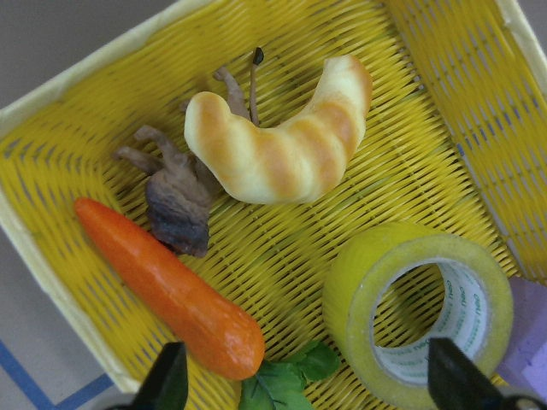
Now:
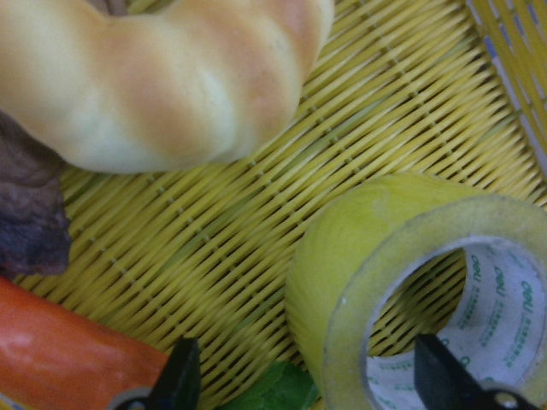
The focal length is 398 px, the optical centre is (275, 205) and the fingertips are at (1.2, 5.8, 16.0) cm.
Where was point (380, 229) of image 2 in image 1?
[384, 248]
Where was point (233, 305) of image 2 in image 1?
[289, 296]
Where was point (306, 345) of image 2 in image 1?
[335, 321]
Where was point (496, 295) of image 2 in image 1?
[461, 306]
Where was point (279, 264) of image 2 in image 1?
[321, 272]
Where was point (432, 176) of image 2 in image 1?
[422, 225]
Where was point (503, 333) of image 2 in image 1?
[464, 331]
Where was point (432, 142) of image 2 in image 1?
[423, 203]
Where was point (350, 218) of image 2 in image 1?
[367, 242]
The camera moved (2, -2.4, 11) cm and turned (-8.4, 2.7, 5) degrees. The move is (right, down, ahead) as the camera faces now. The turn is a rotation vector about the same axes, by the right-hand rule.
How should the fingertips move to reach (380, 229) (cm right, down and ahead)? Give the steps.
Match in image 1: (384, 248)
Lens distortion: small
Without the rotation = (384, 248) rotated by (8.4, -2.7, -5) degrees = (364, 181)
Parallax in y = 181 - 229 = -48 px
Pixels from centre = 181 - 205 = -24 px
Depth = (focal length * move down - pixels from centre * move ahead) / parallax = (398 * (-2.4) - (-24) * 11) / (-48) = (-955.2 - (-264)) / (-48) = -691.2 / (-48) = 14.4 cm
Right of the camera = (x - centre x) * depth / focal length = (380 - 275) * 14.4 / 398 = 3.8 cm
Down from the camera = (y - centre y) * depth / focal length = (229 - 205) * 14.4 / 398 = 0.9 cm
Offset = (right, down, depth) - fingertips = (3.8, 0.9, 14.4) - (1.2, 5.8, 16.0) = (2.6, -4.9, -1.6) cm
Between the fingers? no
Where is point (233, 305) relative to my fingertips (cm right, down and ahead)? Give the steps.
Match in image 1: (289, 296)
Lens distortion: small
Without the rotation = (289, 296) rotated by (8.4, -2.7, -5) degrees = (275, 235)
Parallax in y = 235 - 305 = -70 px
Pixels from centre = 235 - 205 = 30 px
Depth = (focal length * move down - pixels from centre * move ahead) / parallax = (398 * (-2.4) - 30 * 11) / (-70) = (-955.2 - 330) / (-70) = -1285.2 / (-70) = 18.4 cm
Right of the camera = (x - centre x) * depth / focal length = (233 - 275) * 18.4 / 398 = -1.9 cm
Down from the camera = (y - centre y) * depth / focal length = (305 - 205) * 18.4 / 398 = 4.6 cm
Offset = (right, down, depth) - fingertips = (-1.9, 4.6, 18.4) - (1.2, 5.8, 16.0) = (-3.1, -1.2, 2.4) cm
Between the fingers? no
